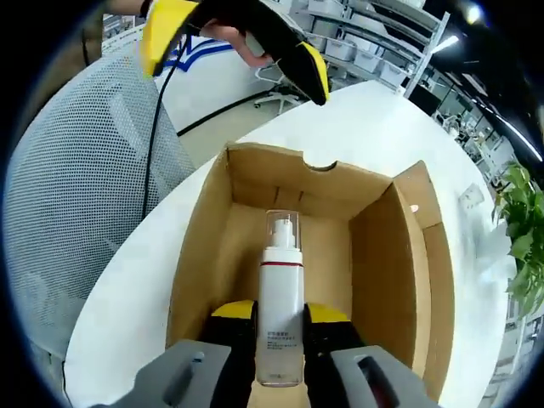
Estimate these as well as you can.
Input: Ranking the spot at <367, 195> and the spot at <300, 356> by distance from the camera, which comes out farther?
a. the spot at <300, 356>
b. the spot at <367, 195>
Output: b. the spot at <367, 195>
Input: Next, the distance between the spot at <280, 286> and the spot at <266, 366>.
a. 0.016 meters
b. 0.009 meters
c. 0.029 meters
d. 0.050 meters
Output: d. 0.050 meters
Input: Is the spot at <205, 205> set back farther from the camera than the spot at <229, 275>?
a. No
b. Yes
Output: a. No
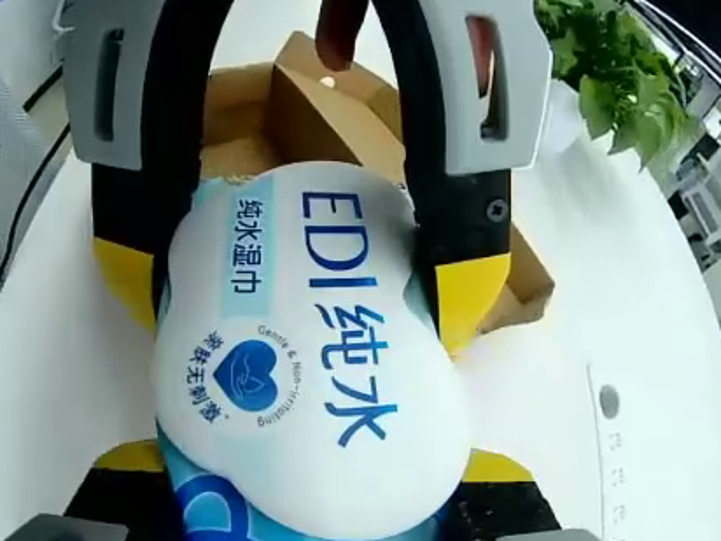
Input: Ranking the spot at <387, 389> and the spot at <221, 51> by distance from the camera, which comes out farther?
a. the spot at <387, 389>
b. the spot at <221, 51>
Output: b. the spot at <221, 51>
Input: Next, the distance between the spot at <387, 389> and the spot at <289, 445>.
a. 0.012 meters
b. 0.006 meters
c. 0.024 meters
Output: c. 0.024 meters
Input: Is the spot at <226, 473> set back farther from the camera than the spot at <170, 252>?
a. Yes
b. No
Output: b. No
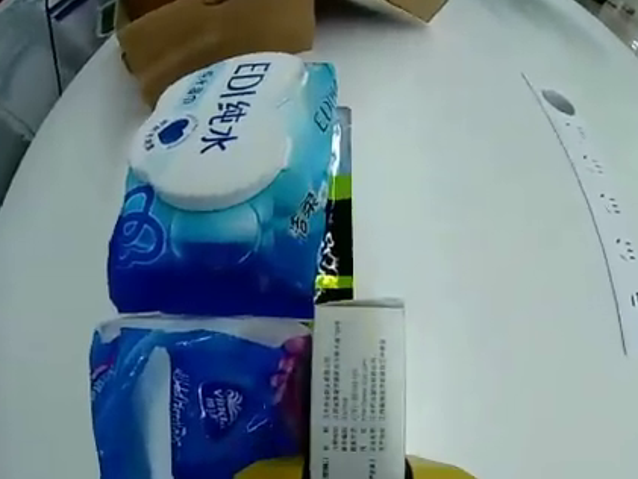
Input: Ranking the spot at <231, 373> and the spot at <388, 61> by distance from the camera, which comes out farther?
a. the spot at <231, 373>
b. the spot at <388, 61>
Output: b. the spot at <388, 61>
Input: Next, the distance between the spot at <462, 93> and the spot at <579, 190>.
a. 0.124 meters
b. 0.257 meters
c. 0.086 meters
d. 0.179 meters
Output: a. 0.124 meters
Input: Is the spot at <485, 70> set back farther from the camera than the spot at <276, 370>?
a. Yes
b. No
Output: a. Yes
